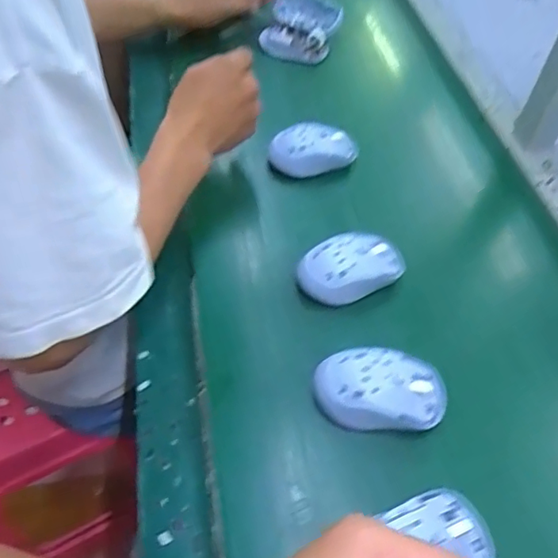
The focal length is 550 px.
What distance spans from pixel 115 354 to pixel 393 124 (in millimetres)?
477

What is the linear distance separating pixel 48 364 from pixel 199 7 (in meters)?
0.535

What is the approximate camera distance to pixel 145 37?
2.433 ft

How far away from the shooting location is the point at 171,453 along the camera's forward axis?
0.412 meters

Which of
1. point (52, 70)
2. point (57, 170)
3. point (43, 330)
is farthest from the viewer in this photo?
point (43, 330)

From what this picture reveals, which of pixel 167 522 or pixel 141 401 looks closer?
pixel 167 522

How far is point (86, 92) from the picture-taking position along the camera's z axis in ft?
0.979

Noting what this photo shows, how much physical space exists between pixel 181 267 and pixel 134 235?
0.459 feet

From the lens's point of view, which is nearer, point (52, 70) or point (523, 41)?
point (52, 70)

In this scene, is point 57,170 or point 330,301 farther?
point 330,301

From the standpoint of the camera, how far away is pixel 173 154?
0.485m

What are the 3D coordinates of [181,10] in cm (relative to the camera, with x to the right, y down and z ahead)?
(-12.9, -35.3, 72.0)

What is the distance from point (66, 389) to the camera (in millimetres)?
612

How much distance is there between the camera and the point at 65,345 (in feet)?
1.321

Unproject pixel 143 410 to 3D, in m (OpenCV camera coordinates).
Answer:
(-0.107, 0.104, 0.434)

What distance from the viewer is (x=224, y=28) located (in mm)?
780

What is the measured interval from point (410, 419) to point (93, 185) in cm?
28.4

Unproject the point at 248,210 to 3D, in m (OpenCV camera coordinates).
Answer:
(-0.033, -0.075, 0.597)

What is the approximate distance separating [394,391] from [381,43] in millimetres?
538

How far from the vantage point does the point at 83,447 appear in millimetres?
731

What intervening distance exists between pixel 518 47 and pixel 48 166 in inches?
29.28

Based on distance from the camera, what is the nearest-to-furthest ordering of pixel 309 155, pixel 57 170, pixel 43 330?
pixel 57 170 < pixel 43 330 < pixel 309 155

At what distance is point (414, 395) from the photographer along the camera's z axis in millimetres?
429
